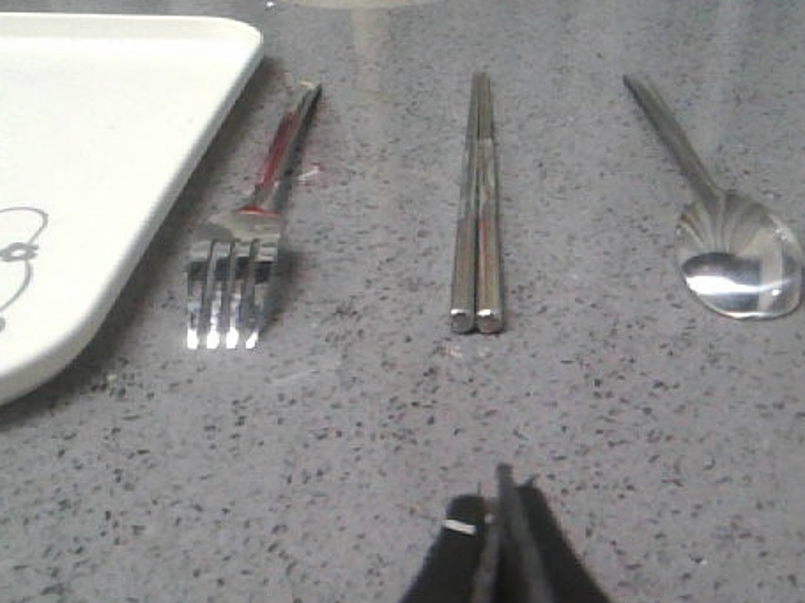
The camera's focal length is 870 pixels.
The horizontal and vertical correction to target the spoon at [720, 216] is 3 inches to the right and 0 inches up.
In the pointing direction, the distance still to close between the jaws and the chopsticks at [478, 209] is 7 inches.
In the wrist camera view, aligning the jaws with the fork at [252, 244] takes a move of 3 inches to the left and 0 inches up.
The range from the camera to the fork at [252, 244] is 10 inches.
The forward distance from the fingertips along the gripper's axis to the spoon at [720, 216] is 7 inches.
